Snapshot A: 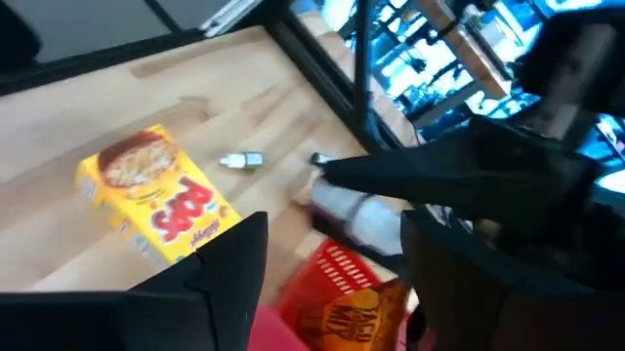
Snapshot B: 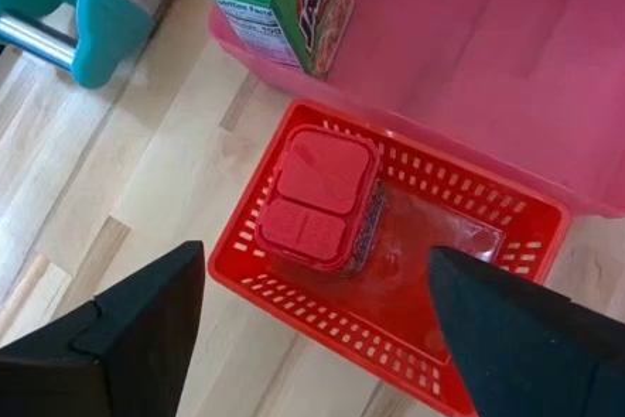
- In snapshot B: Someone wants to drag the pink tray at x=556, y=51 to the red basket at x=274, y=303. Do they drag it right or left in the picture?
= left
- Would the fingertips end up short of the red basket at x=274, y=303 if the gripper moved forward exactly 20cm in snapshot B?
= No
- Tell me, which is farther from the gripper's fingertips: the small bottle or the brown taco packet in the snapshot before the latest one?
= small bottle
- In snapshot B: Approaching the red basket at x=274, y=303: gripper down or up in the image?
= down
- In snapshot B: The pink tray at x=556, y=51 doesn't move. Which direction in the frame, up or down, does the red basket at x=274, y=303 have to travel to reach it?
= up
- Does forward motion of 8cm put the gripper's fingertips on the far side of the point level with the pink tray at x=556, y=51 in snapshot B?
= No
